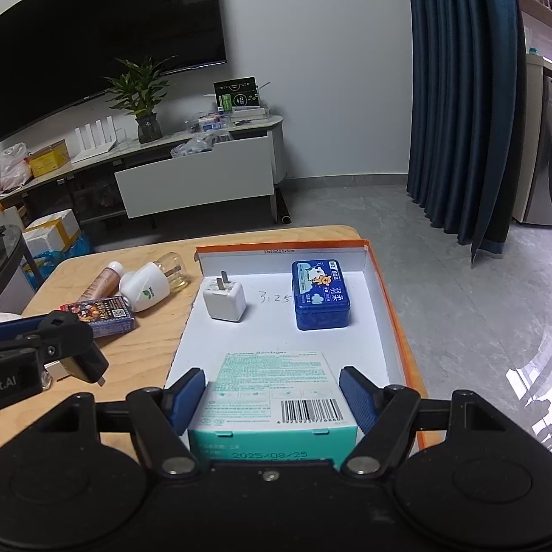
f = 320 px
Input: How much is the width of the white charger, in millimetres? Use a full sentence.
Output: From the image, the width of the white charger is estimated at 52 mm.
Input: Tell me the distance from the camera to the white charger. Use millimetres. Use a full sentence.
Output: Along the camera's viewing axis, the white charger is 355 mm out.
